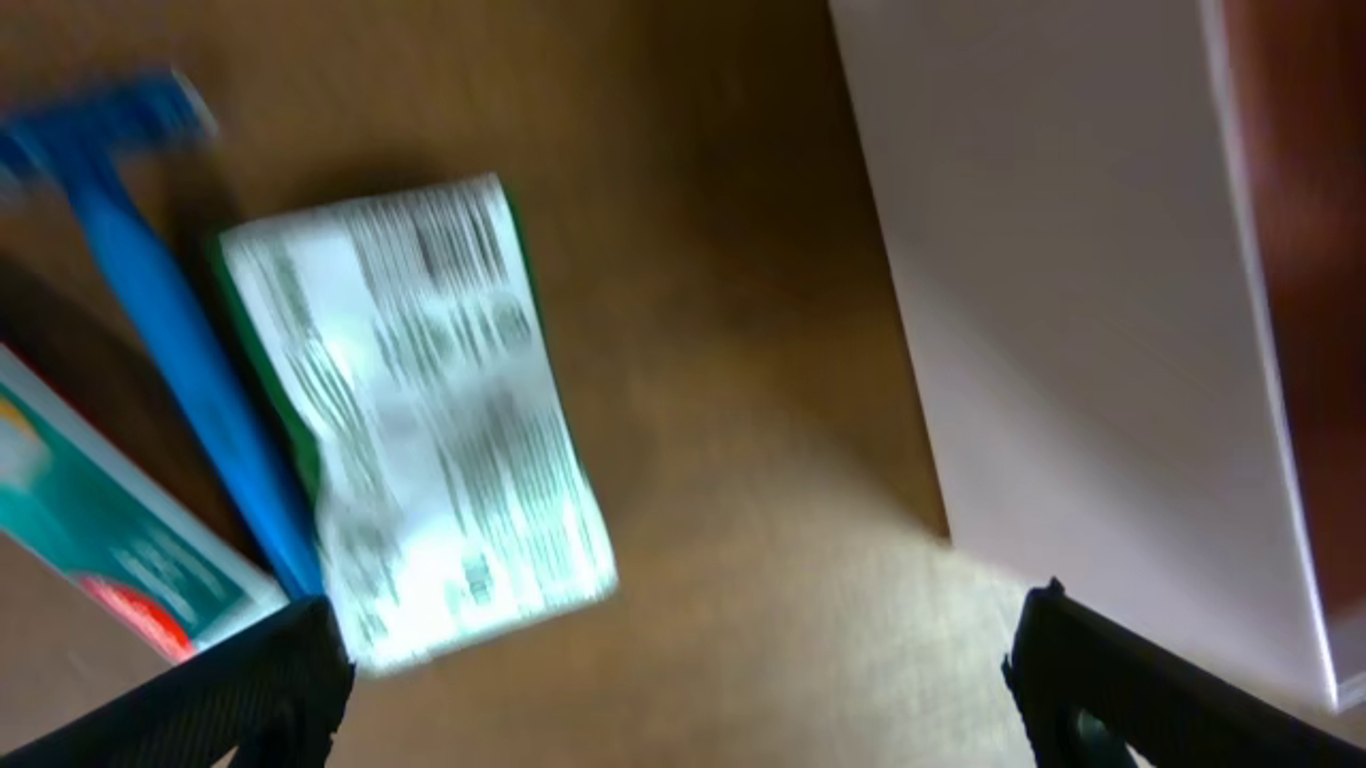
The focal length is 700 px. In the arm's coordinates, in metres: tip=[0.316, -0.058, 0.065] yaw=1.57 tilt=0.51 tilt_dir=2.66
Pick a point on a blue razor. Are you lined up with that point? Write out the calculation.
Blue razor: pixel (65, 137)
Where the gripper would land: (619, 544)
Offset right in the picture ≈ -0.105 m
Offset up in the picture ≈ 0.080 m
Picture right, in the arm's axes = (cos(yaw), sin(yaw)) = (cos(1.57), sin(1.57)) = (0.001, 1.000)
Picture up, in the arm's axes = (-sin(yaw), cos(yaw)) = (-1.000, 0.001)
Move = offset right × picture right + offset up × picture up = -0.105 × (0.001, 1.000) + 0.080 × (-1.000, 0.001) = (-0.080, -0.105) m
Goal = tip + move = (0.316, -0.058) + (-0.080, -0.105) = (0.236, -0.163) m
Length of the move = √((-0.080)² + (-0.105)²) = 0.132 m
Lined up (within 0.02 m)? 0.132 ≥ 0.02, so no
